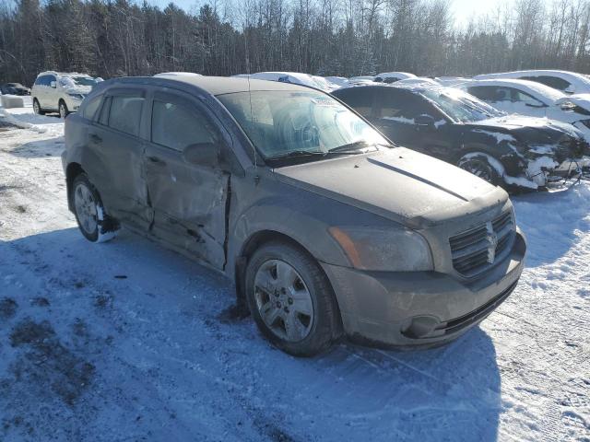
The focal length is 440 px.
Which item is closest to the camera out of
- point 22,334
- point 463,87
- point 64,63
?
point 22,334

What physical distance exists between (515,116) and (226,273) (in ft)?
22.1

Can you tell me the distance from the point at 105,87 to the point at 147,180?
1.50 m

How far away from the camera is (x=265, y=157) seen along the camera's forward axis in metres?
3.28

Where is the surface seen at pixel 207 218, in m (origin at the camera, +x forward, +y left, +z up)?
(3.50, 0.69, 0.02)

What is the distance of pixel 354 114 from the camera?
4402 mm

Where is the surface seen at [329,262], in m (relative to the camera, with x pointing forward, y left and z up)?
(2.69, -0.21, -0.25)

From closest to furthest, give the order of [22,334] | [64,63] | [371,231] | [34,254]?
[371,231] → [22,334] → [34,254] → [64,63]

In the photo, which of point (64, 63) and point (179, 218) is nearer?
point (179, 218)

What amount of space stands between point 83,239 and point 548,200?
21.5 ft

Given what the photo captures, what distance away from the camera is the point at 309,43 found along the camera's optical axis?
189 feet

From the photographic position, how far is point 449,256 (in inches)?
105

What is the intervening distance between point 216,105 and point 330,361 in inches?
83.5

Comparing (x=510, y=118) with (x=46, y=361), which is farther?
(x=510, y=118)

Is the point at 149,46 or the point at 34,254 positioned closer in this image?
the point at 34,254

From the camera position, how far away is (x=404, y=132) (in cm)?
732

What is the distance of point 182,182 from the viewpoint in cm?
365

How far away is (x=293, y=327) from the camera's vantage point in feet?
9.90

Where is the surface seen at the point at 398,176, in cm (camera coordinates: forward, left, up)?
(323, -76, 33)

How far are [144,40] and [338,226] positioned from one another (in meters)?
61.4

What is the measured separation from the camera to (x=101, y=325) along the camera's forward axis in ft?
11.2

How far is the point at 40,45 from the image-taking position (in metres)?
54.5

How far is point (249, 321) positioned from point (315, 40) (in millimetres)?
59559
